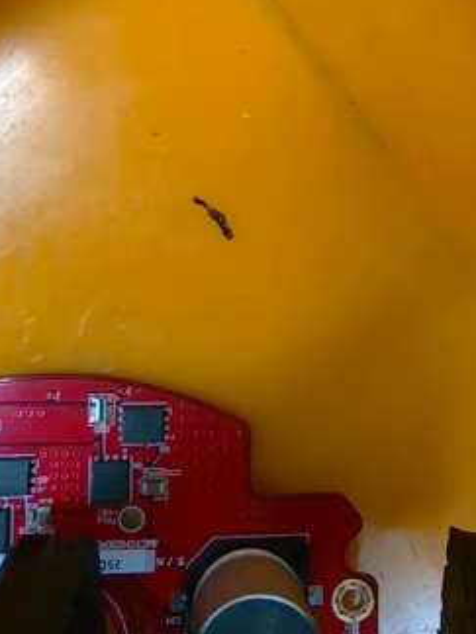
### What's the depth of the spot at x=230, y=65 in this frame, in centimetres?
10.3 centimetres

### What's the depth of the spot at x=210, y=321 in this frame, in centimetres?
11.2 centimetres

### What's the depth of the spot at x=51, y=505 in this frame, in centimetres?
11.2 centimetres

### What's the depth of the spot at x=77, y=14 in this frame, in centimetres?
10.1 centimetres

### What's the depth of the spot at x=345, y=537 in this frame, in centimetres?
11.6 centimetres

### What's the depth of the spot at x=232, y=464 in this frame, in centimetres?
11.4 centimetres

